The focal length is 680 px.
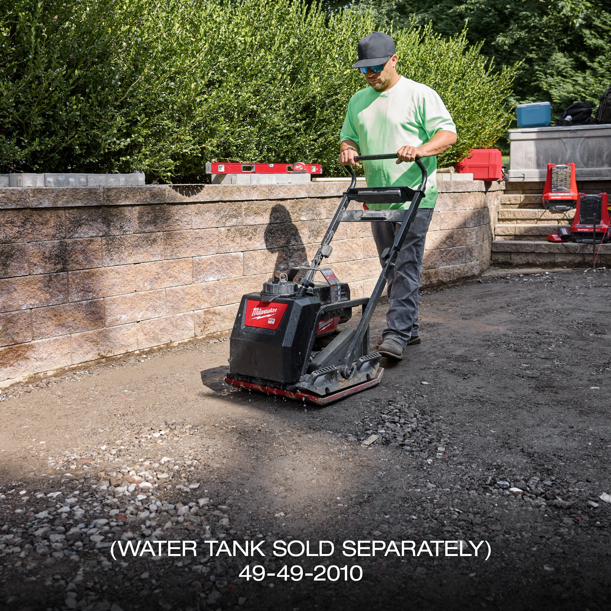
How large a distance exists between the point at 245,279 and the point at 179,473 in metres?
2.84

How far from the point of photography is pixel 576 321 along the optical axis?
6098 mm

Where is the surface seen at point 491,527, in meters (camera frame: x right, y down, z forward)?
(0.71, 0.85, 2.60)

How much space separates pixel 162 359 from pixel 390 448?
7.35 ft

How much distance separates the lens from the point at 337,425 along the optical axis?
3680 millimetres

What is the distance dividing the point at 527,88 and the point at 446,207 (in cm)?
1253

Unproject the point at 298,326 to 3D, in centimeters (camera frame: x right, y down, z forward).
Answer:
(-4, 12, 378)

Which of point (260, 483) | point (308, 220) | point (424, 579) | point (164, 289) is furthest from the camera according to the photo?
point (308, 220)

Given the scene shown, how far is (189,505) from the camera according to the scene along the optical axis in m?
2.76

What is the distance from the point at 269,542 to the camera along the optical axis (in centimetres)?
250

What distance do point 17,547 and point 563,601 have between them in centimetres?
188

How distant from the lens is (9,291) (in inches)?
166

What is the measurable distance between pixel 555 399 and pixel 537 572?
75.3 inches

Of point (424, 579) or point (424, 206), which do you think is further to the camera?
point (424, 206)

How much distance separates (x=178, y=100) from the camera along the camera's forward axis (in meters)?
5.34

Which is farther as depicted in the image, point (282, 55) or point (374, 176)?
point (282, 55)

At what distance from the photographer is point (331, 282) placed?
415cm

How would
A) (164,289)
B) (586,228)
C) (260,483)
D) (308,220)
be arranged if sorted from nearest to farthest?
(260,483) → (164,289) → (308,220) → (586,228)

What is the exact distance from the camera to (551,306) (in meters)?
6.79

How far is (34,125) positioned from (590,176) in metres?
8.51

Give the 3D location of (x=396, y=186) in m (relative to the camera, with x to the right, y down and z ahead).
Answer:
(0.59, -0.77, 4.40)

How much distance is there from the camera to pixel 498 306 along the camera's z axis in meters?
6.88
